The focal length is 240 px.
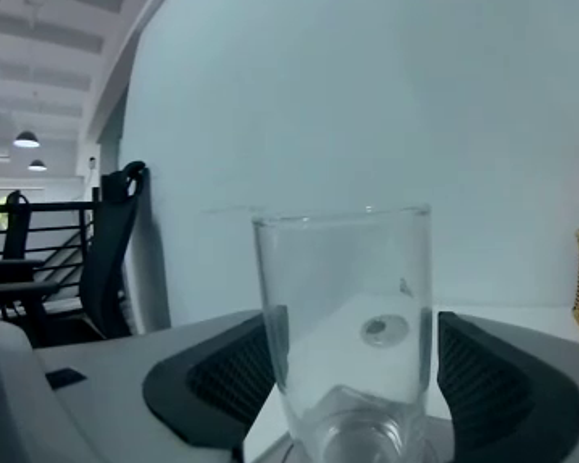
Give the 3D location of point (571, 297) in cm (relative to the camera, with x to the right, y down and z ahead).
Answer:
(31.6, 9.9, 16.7)

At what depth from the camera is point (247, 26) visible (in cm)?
49.3

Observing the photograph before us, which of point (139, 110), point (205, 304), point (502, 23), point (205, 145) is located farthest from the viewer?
point (139, 110)

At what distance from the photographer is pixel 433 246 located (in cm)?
28.3

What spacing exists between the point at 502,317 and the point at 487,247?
89 mm

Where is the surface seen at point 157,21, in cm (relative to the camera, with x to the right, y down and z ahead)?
(-82.4, -109.9, 104.5)

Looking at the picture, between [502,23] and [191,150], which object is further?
[191,150]

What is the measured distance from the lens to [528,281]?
0.205 m

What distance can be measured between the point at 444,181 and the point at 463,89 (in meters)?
0.125

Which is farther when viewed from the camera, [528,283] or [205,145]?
[205,145]

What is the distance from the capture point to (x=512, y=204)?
0.679 feet

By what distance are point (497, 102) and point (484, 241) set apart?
17.6cm

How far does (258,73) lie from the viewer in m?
0.473

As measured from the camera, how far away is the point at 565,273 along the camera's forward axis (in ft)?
0.563

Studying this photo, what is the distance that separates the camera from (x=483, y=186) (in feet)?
0.746

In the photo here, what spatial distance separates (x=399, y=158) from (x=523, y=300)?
0.250 metres

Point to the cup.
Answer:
[344, 352]

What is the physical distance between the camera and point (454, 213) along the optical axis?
25.8 cm
